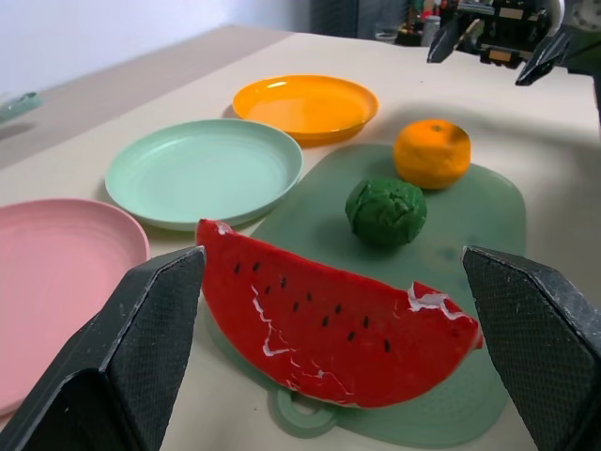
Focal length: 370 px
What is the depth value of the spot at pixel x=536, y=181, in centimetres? 35.0 cm
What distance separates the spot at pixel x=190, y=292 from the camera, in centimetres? 9.0 cm
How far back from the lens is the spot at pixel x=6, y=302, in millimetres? 254 mm
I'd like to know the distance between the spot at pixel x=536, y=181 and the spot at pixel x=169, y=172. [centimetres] 36.1 cm
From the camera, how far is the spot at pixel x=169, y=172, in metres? 0.380 m
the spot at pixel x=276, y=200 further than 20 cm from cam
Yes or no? yes
